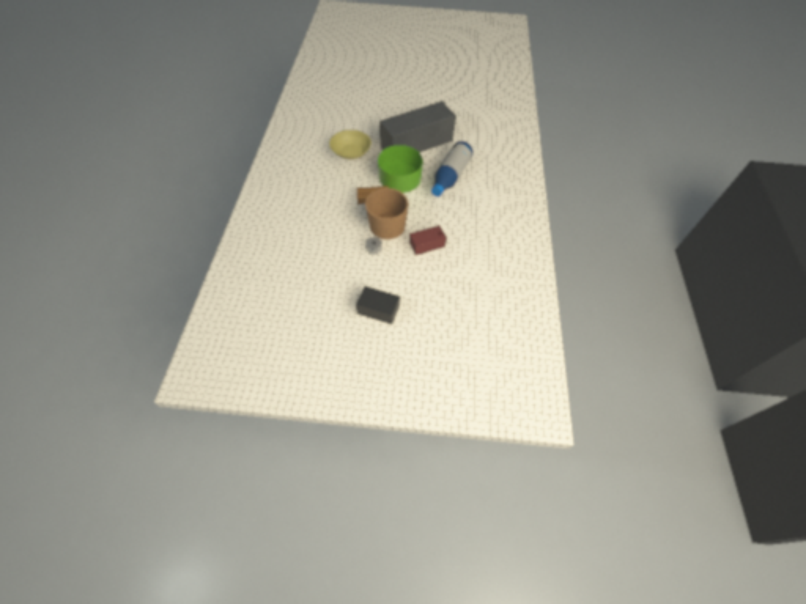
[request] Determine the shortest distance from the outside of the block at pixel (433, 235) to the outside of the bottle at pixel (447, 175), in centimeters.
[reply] roughly 11.0 centimeters
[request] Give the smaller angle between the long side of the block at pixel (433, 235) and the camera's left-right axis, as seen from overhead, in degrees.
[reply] roughly 21°
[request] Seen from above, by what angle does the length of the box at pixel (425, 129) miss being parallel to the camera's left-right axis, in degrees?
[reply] roughly 29°
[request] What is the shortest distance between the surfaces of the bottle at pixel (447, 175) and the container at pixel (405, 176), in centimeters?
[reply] roughly 3.3 centimeters
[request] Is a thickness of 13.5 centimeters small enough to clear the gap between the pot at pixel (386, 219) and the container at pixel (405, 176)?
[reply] no
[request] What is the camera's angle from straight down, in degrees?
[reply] roughly 33°
